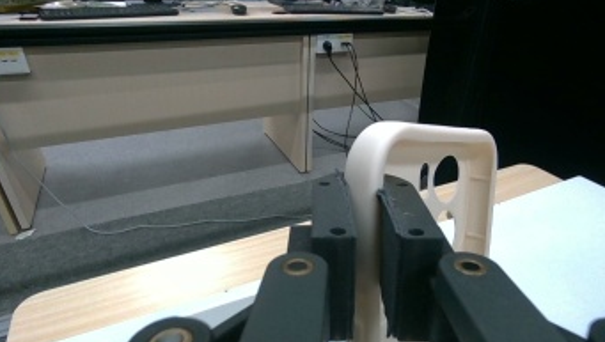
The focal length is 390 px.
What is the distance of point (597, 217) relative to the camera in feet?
1.678

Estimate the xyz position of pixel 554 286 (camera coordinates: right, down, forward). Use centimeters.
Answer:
(27.6, 12.7, 40.0)

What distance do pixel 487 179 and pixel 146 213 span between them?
1669 mm

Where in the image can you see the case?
[414, 179]

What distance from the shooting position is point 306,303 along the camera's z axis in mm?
60

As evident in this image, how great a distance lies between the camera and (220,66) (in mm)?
1587

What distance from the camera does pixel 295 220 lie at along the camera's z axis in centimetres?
162.3

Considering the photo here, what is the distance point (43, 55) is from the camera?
4.381 ft

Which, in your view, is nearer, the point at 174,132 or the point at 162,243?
the point at 162,243

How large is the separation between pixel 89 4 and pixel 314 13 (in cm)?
88.3

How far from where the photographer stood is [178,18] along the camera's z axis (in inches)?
52.04

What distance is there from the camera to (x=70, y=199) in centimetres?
173.8

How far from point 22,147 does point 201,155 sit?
0.841 metres

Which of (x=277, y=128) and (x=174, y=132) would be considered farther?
(x=174, y=132)

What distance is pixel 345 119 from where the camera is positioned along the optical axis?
2.154m

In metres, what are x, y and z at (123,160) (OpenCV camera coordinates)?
(-0.937, -0.055, 2.073)

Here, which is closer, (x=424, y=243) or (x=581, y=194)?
(x=424, y=243)

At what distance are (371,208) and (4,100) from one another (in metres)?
1.626
